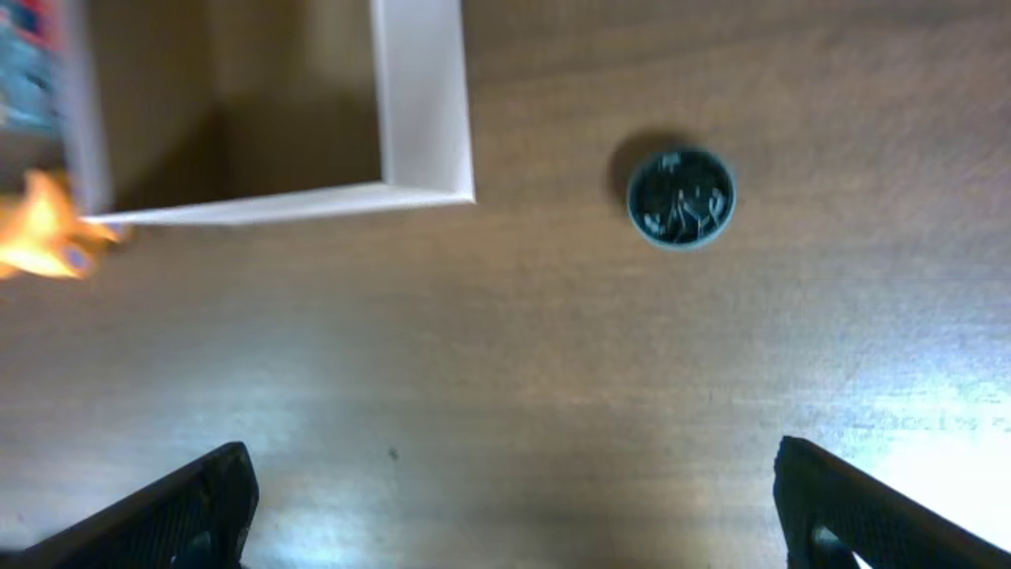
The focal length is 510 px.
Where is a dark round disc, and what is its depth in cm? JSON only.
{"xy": [681, 199], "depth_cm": 25.8}
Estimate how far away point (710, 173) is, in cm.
25.3
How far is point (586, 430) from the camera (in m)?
0.31
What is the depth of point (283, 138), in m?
0.35
